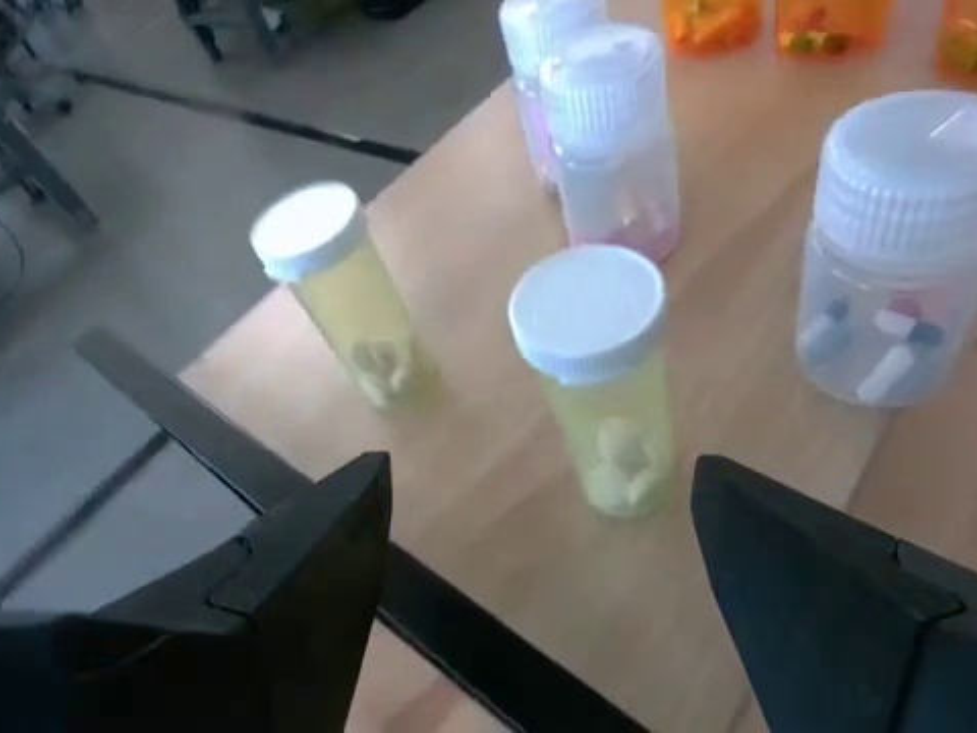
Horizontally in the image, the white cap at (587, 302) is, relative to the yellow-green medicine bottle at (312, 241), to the right.
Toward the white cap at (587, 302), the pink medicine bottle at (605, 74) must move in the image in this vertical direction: down.
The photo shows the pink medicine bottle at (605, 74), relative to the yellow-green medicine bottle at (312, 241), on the right.
